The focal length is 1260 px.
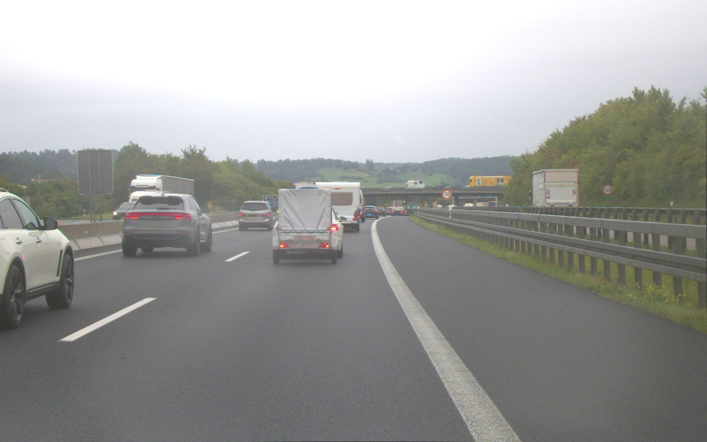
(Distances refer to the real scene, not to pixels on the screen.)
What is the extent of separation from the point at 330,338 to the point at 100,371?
3.39 m

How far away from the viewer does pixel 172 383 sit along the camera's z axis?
35.0 feet

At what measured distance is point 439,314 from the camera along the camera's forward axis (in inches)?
667

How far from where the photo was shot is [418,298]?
19.7 m

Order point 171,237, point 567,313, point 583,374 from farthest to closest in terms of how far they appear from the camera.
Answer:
point 171,237 → point 567,313 → point 583,374

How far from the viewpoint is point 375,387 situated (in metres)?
10.3

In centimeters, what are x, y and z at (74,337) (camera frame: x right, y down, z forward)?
(-308, 133, 1405)

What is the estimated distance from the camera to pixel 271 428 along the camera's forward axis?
8.36 m

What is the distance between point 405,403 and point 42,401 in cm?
276

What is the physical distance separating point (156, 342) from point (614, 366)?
4.76 m

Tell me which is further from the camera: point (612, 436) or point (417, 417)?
point (417, 417)

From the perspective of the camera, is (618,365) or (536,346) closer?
(618,365)

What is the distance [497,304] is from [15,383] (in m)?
9.54

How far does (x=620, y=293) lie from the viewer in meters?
20.9

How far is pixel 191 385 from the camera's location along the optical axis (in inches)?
415

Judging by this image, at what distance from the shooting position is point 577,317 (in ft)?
54.2

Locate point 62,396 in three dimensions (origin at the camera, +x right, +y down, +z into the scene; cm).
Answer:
(-224, 138, 980)

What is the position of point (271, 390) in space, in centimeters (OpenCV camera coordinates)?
(-65, 140, 1022)

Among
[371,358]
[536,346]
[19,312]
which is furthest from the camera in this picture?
[19,312]

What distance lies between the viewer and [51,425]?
28.1 feet

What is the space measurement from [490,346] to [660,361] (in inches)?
78.1

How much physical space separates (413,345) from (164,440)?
18.2 feet

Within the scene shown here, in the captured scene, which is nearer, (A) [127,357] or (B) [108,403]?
(B) [108,403]
